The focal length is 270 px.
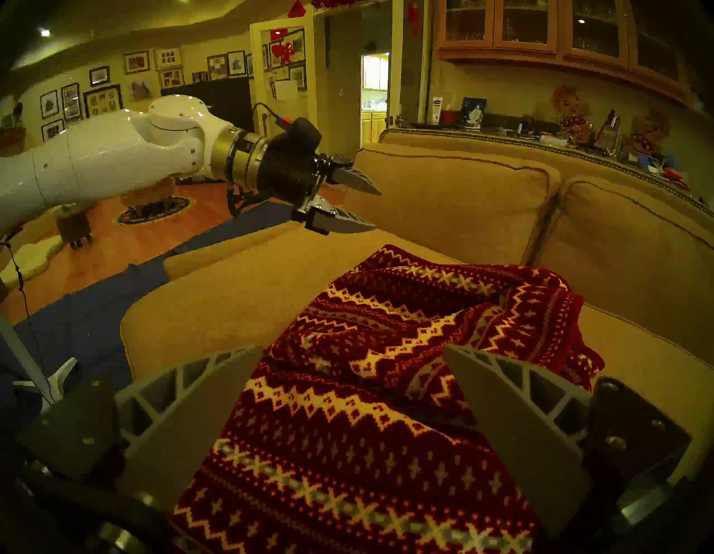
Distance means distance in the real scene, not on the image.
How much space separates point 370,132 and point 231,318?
4766mm

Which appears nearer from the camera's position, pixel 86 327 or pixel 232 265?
pixel 232 265

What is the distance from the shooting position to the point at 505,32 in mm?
1370

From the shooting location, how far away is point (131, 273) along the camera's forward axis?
1.851 meters

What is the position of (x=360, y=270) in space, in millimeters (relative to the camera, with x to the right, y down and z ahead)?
(13, -6, 426)

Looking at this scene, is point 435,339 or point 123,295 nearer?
point 435,339

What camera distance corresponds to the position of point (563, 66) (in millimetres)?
1259

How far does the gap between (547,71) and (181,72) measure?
16.992 feet

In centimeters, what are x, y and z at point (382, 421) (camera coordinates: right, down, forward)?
(2.3, 11.0, 19.6)

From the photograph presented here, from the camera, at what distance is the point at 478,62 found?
5.507 feet

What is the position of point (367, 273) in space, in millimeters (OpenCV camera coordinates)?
(23, -2, 408)

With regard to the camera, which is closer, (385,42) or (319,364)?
(319,364)

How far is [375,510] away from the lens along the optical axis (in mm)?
158

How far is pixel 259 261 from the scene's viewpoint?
25.68 inches

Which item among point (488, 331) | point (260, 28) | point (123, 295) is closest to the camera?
point (488, 331)

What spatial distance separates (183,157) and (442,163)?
0.645 metres

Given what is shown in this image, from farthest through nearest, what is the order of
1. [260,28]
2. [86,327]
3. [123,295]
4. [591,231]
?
[260,28], [123,295], [86,327], [591,231]

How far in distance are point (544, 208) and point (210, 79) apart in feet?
17.354

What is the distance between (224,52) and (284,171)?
201.33 inches

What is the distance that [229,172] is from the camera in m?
0.339

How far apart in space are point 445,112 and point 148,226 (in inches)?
119.87

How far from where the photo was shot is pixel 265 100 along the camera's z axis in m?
3.338

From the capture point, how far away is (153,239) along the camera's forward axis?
93.97 inches
